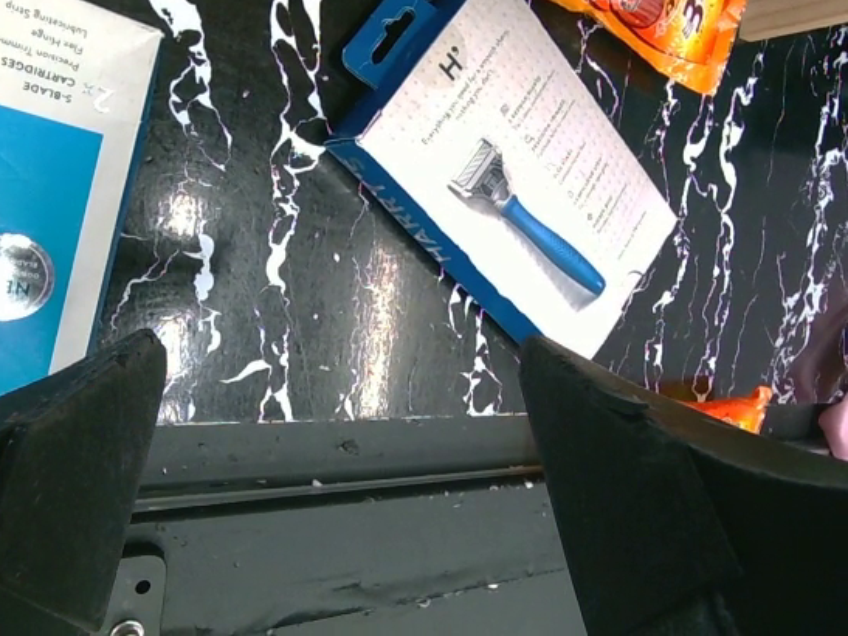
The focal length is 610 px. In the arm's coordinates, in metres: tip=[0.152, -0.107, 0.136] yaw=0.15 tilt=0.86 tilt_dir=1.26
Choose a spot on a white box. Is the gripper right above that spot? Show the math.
White box: pixel (523, 188)
Going straight down, the gripper lands at: (210, 280)
Offset right in the image ≈ 0.144 m
Offset up in the image ≈ 0.042 m
Image right, in the arm's axes = (cos(yaw), sin(yaw)) = (cos(0.15), sin(0.15)) = (0.989, 0.149)
Image up, in the arm's axes = (-sin(yaw), cos(yaw)) = (-0.149, 0.989)
Move = offset right × image right + offset up × image up = 0.144 × (0.989, 0.149) + 0.042 × (-0.149, 0.989) = (0.136, 0.063) m
Target = tip + move = (0.152, -0.107) + (0.136, 0.063) = (0.288, -0.044) m
Length of the move = √(0.136² + 0.063²) = 0.150 m
Lined up (within 0.02 m)? 0.150 ≥ 0.02, so no
